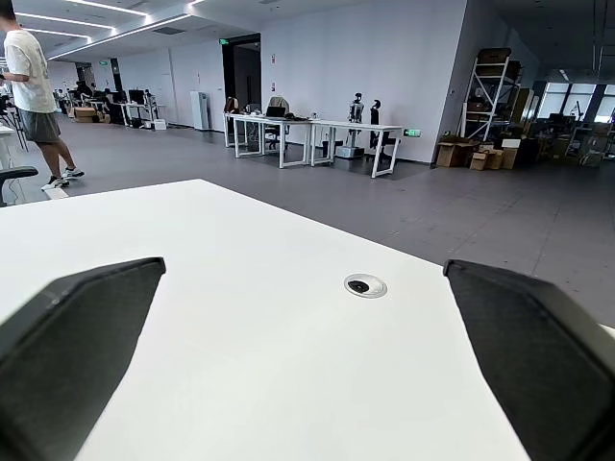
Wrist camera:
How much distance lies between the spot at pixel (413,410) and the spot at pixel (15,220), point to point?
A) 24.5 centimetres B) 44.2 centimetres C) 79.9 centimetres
C)
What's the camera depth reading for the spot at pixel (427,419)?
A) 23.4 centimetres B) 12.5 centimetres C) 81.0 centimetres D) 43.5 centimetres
A)
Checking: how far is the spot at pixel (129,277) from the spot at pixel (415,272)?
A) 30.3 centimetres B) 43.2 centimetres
B)
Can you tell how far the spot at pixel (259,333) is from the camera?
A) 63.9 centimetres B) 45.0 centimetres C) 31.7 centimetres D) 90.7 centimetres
C)
